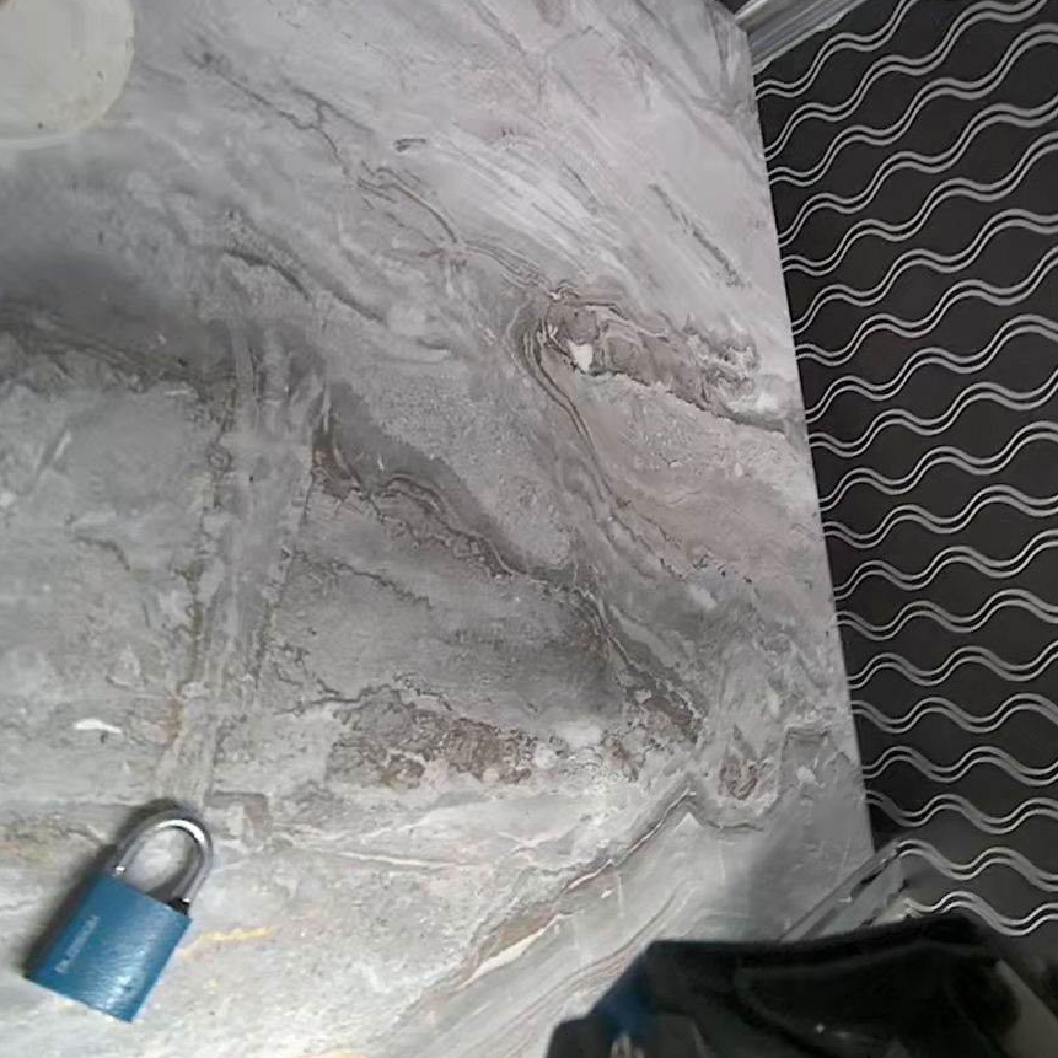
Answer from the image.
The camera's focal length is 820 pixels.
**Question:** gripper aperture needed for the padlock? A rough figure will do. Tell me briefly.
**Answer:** Roughly 34 millimeters.

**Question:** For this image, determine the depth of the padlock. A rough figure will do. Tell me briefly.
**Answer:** 274 millimeters, roughly.

